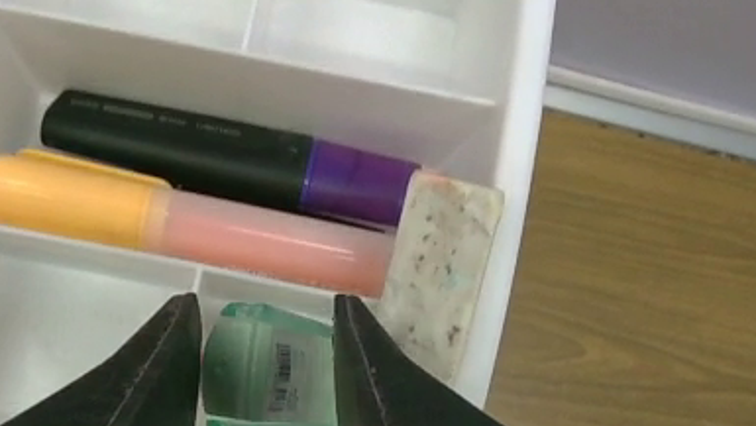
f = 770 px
The sideways correction needed to align the end effector with the orange highlighter seen at (x=36, y=189) is 56 mm to the left.
The forward distance from the fingertips along the tool axis to the orange highlighter seen at (x=36, y=189) is 42 mm.
